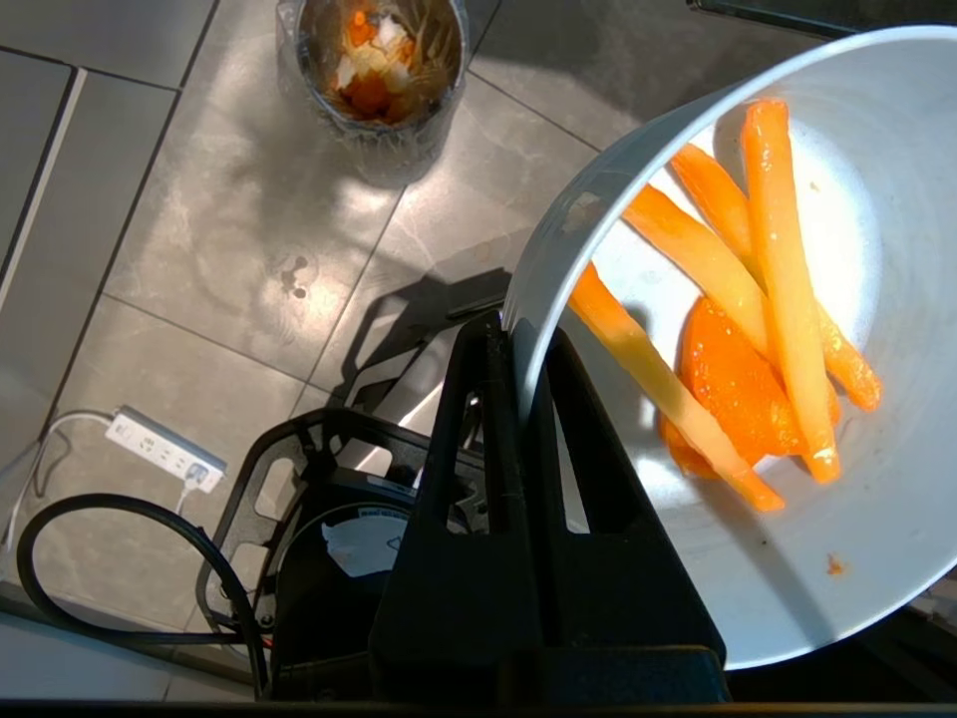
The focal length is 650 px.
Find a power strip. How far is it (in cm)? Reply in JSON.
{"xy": [166, 453], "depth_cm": 115.9}
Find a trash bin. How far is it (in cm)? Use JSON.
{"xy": [381, 69], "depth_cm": 90.2}
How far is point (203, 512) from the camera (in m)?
1.233
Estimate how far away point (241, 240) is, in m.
1.082
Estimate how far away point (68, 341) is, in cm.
96.7
